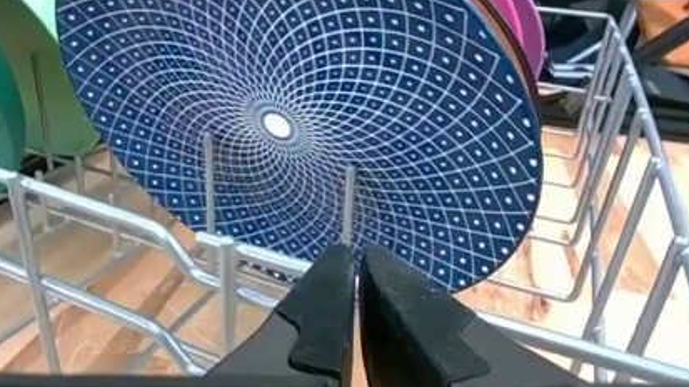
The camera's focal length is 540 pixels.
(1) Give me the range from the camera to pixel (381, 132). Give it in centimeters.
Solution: 21.0 centimeters
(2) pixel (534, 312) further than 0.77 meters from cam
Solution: no
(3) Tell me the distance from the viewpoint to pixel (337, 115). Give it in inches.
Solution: 8.4 inches
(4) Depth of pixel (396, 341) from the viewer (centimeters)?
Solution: 7.7 centimeters
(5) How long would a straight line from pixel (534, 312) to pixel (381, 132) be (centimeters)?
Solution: 21.7 centimeters
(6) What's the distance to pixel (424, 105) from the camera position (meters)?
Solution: 0.192 meters
